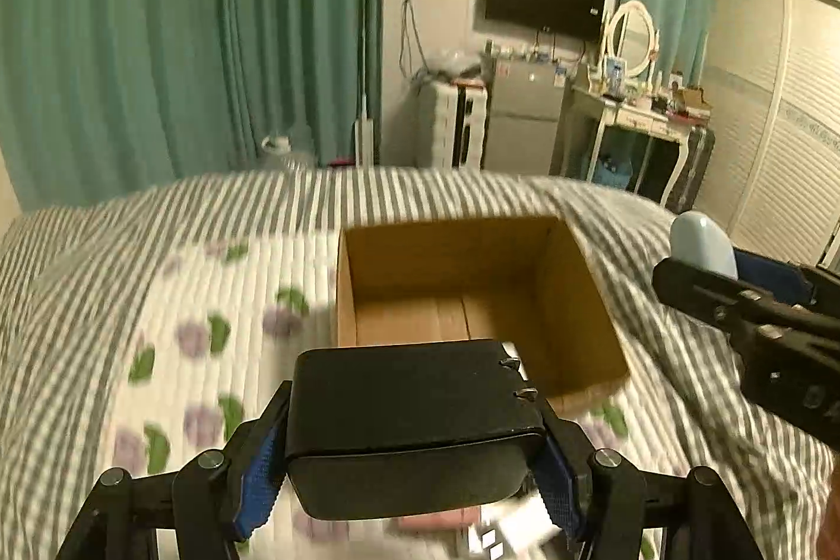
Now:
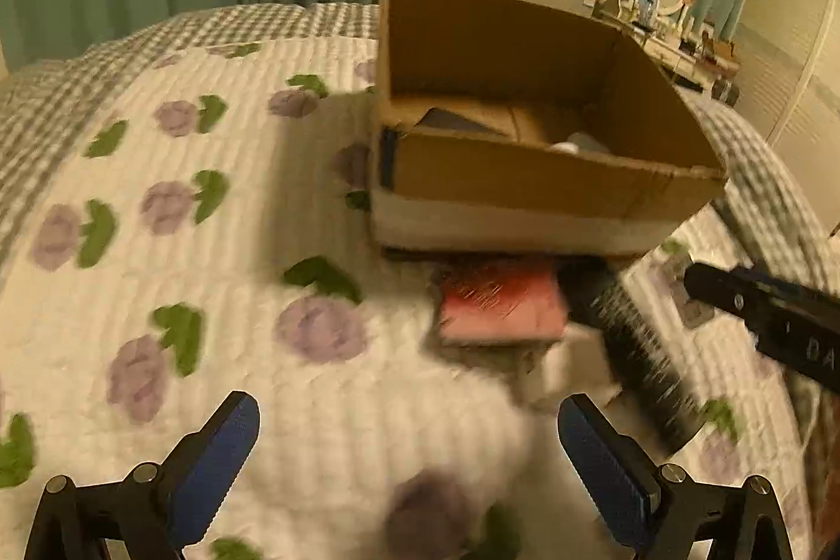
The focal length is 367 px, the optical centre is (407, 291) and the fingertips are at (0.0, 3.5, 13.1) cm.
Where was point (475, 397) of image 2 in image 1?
[424, 557]
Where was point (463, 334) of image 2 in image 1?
[413, 525]
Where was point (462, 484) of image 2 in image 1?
out of view
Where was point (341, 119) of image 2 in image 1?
[320, 336]
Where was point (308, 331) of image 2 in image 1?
[313, 526]
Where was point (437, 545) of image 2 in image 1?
out of view
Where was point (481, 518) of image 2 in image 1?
out of view
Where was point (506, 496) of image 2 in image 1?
out of view
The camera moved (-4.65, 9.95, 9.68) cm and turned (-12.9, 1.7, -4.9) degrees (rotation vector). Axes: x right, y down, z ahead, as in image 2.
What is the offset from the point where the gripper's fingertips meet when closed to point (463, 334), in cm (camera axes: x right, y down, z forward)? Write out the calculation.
Same point in image 1: (413, 525)
Lens distortion: too large to triangulate
Depth by eye ≈ 18.7 cm
Right of the camera = (x - centre x) · depth / focal length = (463 - 407) · 18.7 / 367 = 2.9 cm
Down from the camera = (y - centre y) · depth / focal length = (334 - 291) · 18.7 / 367 = 2.2 cm
From the fingertips = (right, down, depth) - fingertips = (2.9, 2.2, 18.7) - (0.0, 3.5, 13.1) = (2.9, -1.3, 5.6) cm
Would the fingertips close on that exact spot? no
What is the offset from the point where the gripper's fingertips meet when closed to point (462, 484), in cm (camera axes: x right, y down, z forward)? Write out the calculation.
Same point in image 1: out of view, so can't triangulate
Depth by eye ≈ 15.3 cm
Right of the camera ≈ 2.6 cm
Down from the camera ≈ 9.0 cm
From the fingertips = (right, down, depth) - fingertips = (2.6, 9.0, 15.3) - (0.0, 3.5, 13.1) = (2.6, 5.5, 2.2) cm
Would the fingertips close on that exact spot? no
